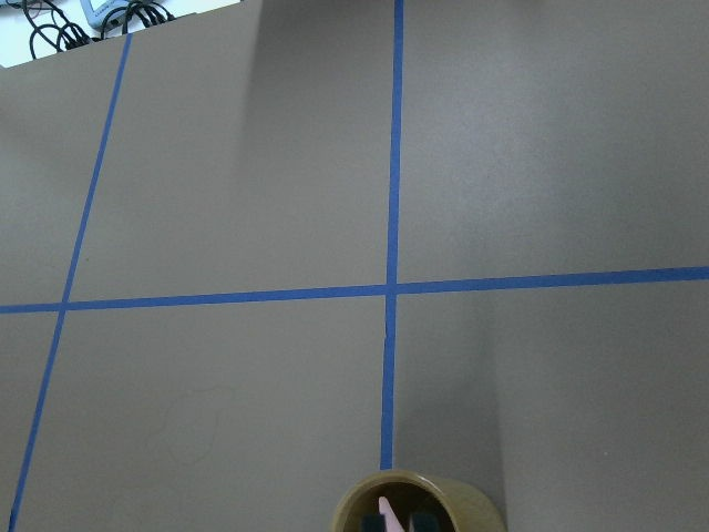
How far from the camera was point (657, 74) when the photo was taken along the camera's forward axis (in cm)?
44.4

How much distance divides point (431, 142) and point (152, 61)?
1.388 ft

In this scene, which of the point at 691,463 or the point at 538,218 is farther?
the point at 538,218

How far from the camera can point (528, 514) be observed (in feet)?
1.224

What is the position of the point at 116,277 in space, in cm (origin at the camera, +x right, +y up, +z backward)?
(-27.3, -1.5, -58.5)

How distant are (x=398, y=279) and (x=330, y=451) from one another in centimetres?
16.0

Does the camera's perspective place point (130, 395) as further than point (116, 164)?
No

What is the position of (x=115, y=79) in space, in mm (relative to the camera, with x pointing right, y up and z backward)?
(-329, 254, -701)

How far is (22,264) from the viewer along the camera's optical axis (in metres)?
0.648

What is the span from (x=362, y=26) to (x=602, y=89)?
0.269 metres

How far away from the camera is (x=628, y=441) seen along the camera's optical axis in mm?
367

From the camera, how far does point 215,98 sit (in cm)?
62.3

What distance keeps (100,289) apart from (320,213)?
279mm

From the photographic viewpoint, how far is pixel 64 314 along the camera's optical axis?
0.595 metres

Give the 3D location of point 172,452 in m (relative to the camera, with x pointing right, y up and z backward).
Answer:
(-0.176, -0.180, -0.490)

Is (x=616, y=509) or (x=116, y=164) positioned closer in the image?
(x=616, y=509)

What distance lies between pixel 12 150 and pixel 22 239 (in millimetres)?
162

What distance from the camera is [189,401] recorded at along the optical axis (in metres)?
0.501

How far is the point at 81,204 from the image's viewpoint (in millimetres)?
645

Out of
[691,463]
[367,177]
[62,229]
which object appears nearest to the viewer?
[691,463]

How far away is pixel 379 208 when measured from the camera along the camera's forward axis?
1.629 ft

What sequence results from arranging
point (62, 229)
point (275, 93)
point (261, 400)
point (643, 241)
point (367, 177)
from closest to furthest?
point (643, 241), point (261, 400), point (367, 177), point (275, 93), point (62, 229)

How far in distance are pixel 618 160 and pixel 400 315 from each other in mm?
227
